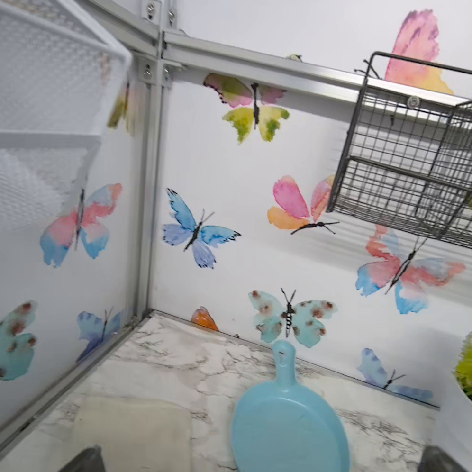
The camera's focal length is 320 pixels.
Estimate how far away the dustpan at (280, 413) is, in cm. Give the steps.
True size: about 13.6 cm
Edge pixels: (235, 409), (341, 420)
Apparent size = sqrt((341 - 235)^2 + (420 - 409)^2) = 107 px
Depth = focal length * true size / apparent size = 320 * 13.6 / 107 = 40.7 cm
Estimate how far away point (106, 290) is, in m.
0.520
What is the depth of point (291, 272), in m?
0.529
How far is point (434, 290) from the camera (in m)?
0.486
